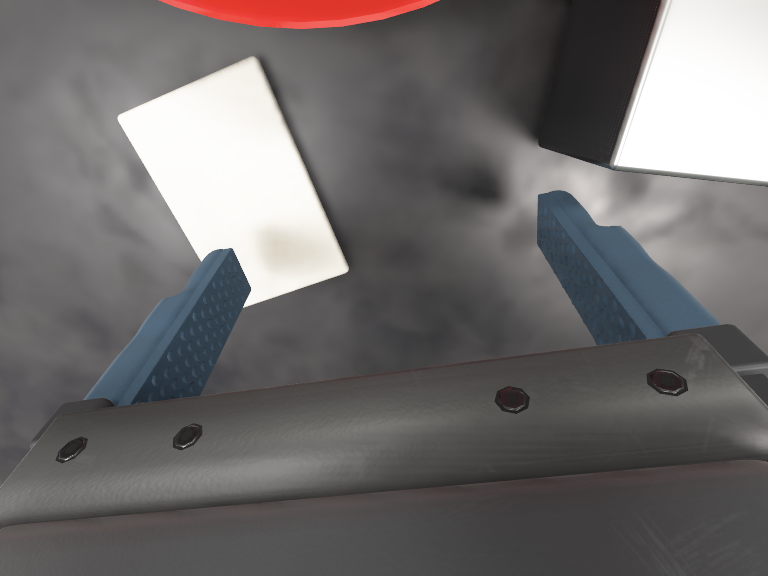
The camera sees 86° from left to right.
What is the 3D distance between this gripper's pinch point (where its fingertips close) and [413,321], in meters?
0.06

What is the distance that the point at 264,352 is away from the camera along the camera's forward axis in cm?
20.4

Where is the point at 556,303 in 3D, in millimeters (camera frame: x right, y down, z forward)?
(81, 7, 191)

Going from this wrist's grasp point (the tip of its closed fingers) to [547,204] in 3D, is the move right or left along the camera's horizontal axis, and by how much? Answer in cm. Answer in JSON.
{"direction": "right", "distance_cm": 5.3}

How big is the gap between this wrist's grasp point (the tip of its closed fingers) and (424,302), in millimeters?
50

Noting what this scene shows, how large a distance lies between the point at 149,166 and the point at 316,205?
0.07 meters

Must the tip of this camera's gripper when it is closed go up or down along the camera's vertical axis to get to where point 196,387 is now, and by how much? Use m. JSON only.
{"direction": "down", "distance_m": 0.045}

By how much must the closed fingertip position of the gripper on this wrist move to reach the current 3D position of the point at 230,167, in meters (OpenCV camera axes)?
(-0.060, -0.032, 0.010)

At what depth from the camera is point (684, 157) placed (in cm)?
10.6

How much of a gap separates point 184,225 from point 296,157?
5.7cm

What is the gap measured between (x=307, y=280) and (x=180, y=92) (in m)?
0.09

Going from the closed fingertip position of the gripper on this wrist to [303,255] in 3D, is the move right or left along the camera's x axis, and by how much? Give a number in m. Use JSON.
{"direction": "left", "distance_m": 0.035}

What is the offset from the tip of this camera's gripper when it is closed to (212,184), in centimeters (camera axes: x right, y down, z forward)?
(-6.9, -2.6, 1.3)

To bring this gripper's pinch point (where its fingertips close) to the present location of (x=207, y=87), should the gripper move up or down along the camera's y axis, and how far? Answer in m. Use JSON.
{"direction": "up", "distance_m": 0.058}

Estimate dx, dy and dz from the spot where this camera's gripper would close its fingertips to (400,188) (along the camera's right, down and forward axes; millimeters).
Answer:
(7, -25, 17)

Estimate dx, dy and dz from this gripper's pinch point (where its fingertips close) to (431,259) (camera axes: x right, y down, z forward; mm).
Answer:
(22, 3, 31)

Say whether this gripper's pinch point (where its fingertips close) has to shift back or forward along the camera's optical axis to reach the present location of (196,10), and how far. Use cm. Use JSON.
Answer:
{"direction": "back", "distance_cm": 4.6}

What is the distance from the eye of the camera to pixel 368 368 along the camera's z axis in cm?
20.8

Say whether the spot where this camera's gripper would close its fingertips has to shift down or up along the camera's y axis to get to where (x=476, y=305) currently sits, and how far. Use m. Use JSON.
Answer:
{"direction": "down", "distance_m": 0.024}

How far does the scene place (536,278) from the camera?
0.19 m
